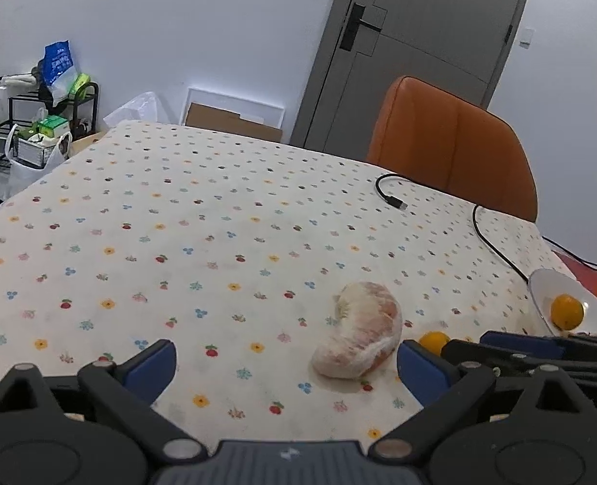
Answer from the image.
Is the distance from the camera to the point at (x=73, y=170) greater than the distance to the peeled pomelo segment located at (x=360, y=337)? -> Yes
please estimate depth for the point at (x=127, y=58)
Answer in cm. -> About 141.6 centimeters
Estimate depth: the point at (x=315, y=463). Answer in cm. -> About 5.5 centimeters
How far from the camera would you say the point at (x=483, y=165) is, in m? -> About 0.697 meters
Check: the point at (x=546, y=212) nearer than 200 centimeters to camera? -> Yes
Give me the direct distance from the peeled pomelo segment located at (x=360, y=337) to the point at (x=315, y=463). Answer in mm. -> About 153 millimeters
